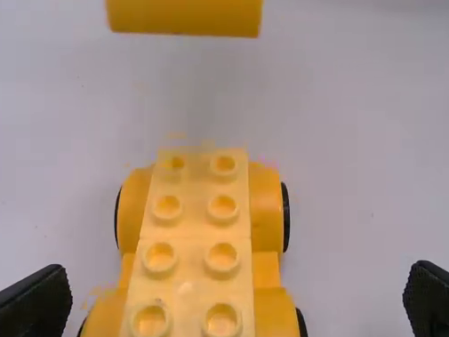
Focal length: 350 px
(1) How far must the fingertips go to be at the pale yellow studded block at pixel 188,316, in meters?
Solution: 0.017 meters
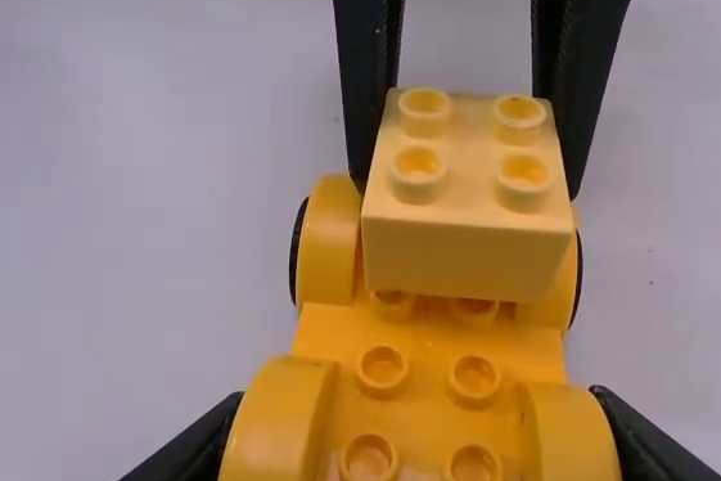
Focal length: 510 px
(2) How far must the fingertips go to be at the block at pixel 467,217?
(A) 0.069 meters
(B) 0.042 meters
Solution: B
